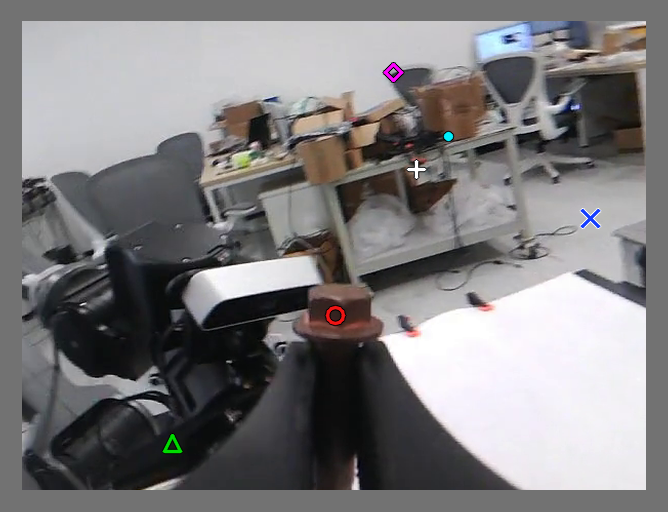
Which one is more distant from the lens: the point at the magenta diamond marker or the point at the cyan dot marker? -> point at the magenta diamond marker
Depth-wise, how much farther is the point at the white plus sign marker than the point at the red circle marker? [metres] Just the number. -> 2.98
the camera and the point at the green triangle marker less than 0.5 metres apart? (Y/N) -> Y
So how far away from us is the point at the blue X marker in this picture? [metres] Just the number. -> 2.80
